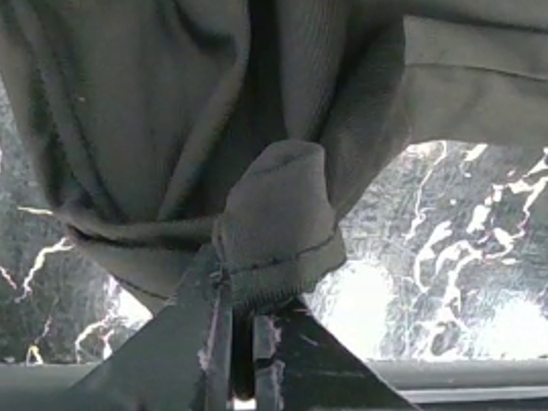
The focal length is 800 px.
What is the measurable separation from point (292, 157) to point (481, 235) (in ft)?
0.83

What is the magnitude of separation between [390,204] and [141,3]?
0.475 feet

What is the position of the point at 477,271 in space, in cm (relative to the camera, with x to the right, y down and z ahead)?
(9.6, 3.1, 37.9)

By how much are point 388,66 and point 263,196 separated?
170mm

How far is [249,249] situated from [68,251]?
0.695 ft

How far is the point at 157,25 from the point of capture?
0.27 metres

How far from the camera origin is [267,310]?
114mm

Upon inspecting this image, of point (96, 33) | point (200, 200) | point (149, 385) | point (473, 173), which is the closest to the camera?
point (149, 385)

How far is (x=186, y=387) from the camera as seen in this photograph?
0.263 ft

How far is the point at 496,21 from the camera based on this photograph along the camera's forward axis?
0.987 feet

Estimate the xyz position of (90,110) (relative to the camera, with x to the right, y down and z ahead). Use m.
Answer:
(-0.064, -0.033, 0.275)

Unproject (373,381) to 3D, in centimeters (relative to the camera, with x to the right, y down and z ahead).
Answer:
(1.1, 1.9, 8.6)

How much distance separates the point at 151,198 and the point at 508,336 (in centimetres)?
21.6

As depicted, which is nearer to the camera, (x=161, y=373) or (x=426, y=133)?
(x=161, y=373)

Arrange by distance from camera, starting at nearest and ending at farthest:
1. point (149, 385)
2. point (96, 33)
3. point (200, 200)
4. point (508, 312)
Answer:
point (149, 385) → point (96, 33) → point (200, 200) → point (508, 312)

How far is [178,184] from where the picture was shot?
0.29 meters

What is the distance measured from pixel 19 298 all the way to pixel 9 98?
9.2cm

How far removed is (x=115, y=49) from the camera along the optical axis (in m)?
0.27

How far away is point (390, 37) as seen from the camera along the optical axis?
28.4cm

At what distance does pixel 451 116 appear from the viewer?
0.31 metres

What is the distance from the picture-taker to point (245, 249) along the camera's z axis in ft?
0.39

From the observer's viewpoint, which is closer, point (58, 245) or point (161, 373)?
point (161, 373)

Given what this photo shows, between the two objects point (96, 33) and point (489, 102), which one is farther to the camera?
point (489, 102)
